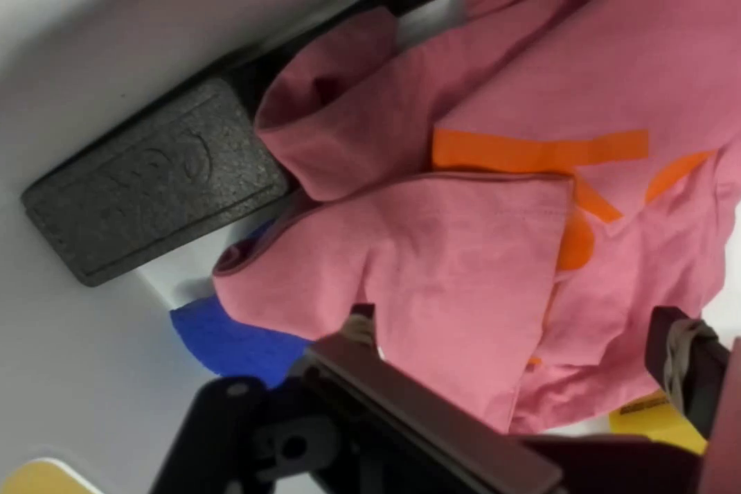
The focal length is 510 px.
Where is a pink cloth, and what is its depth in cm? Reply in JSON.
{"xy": [679, 68], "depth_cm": 17.0}
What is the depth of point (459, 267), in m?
0.22
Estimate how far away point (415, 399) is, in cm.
9.4
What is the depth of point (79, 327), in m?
0.23
